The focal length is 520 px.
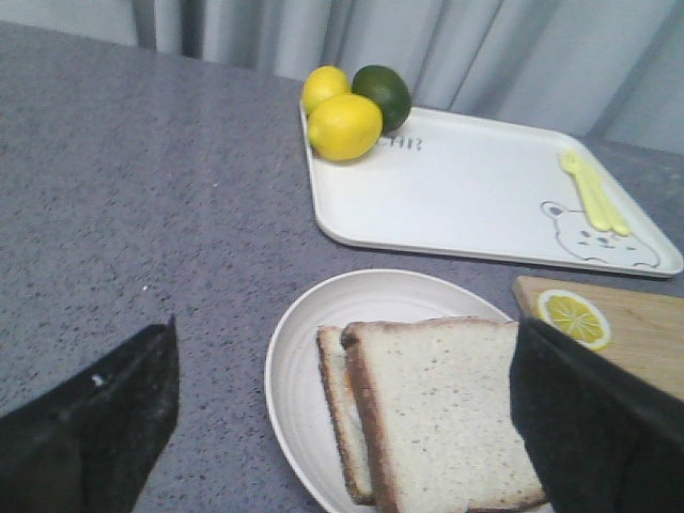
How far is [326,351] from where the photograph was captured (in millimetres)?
334

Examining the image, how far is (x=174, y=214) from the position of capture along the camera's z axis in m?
0.422

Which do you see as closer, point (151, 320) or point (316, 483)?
point (316, 483)

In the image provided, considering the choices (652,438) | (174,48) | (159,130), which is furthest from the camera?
(174,48)

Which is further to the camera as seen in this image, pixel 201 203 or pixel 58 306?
pixel 201 203

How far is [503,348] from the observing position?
359mm

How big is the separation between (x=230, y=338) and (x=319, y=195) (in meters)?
0.178

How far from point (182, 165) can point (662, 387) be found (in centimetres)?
43.0

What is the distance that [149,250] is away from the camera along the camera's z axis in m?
0.386

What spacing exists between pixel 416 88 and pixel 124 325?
0.511 metres

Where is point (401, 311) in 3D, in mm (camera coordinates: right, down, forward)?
(44, 59, 391)

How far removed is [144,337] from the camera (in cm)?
9.2

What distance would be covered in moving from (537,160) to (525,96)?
0.167m

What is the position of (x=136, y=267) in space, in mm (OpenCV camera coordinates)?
(-145, 25, 371)

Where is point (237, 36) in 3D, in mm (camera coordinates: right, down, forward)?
(-133, -248, 667)

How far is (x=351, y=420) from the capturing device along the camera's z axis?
11.82 inches

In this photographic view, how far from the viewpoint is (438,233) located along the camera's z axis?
0.492m

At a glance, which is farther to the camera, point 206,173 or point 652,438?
point 206,173

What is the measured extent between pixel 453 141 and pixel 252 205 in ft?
0.976

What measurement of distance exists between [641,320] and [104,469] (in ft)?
1.553

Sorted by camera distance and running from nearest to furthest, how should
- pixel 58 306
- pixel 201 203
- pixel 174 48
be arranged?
pixel 58 306 < pixel 201 203 < pixel 174 48

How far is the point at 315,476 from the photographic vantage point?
281 mm

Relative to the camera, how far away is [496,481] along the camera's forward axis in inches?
11.29
